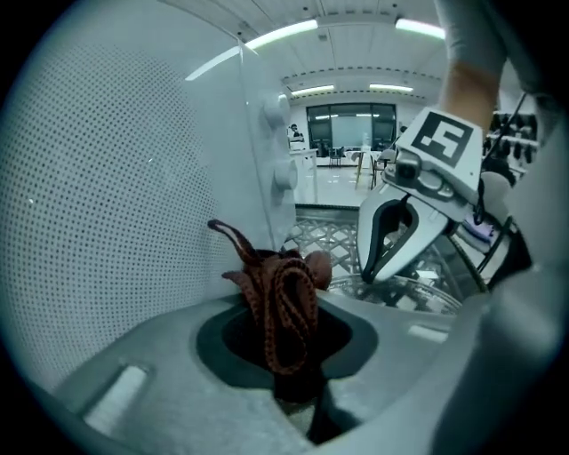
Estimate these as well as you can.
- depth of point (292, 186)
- 16.7 cm
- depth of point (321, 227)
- 26.7 cm
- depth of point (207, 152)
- 7.3 cm
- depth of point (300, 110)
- 451.5 cm
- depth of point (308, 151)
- 122.8 cm
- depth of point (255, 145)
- 11.3 cm
